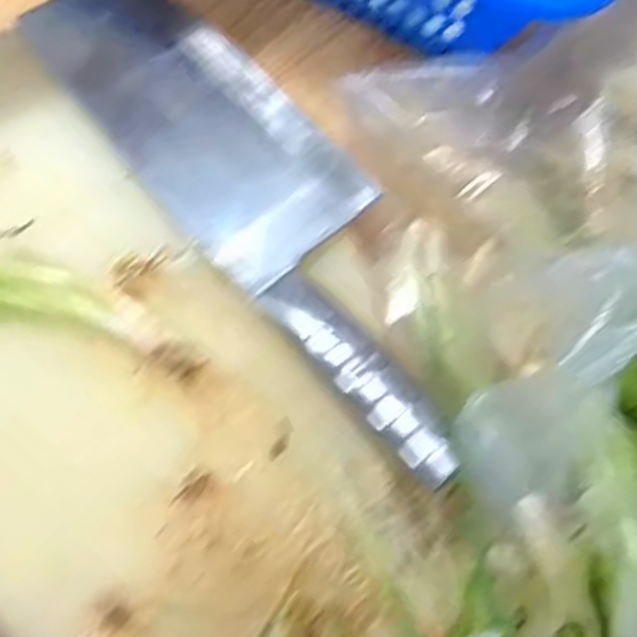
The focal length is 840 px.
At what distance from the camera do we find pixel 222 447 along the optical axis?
36.8 cm

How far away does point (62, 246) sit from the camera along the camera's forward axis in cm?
39.4

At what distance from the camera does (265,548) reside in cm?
35.3

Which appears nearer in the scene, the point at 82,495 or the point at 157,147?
the point at 82,495

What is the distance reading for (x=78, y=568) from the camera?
350 millimetres

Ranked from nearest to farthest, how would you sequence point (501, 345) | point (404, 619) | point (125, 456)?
point (404, 619) < point (125, 456) < point (501, 345)

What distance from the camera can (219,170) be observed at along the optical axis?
16.31 inches

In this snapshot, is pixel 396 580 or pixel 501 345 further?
pixel 501 345

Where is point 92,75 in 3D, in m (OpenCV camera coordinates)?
(-0.118, -0.127, 0.419)

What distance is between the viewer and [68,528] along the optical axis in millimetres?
354

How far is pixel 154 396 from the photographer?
1.228ft

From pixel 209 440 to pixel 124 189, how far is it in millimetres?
132

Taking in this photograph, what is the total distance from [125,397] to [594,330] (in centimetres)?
19.5

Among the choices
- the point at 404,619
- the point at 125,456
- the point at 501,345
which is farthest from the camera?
the point at 501,345

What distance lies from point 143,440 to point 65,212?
0.390 feet

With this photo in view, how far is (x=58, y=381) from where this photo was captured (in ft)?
1.216

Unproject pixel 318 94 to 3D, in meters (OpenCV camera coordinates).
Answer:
(0.000, -0.133, 0.488)

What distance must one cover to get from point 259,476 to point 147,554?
0.183ft

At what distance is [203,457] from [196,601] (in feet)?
0.184

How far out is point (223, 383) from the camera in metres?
0.378

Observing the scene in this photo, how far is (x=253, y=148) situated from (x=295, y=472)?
162mm

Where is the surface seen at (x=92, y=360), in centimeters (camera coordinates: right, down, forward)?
(-10.2, 1.9, 37.6)

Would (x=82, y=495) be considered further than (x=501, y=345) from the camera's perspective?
No
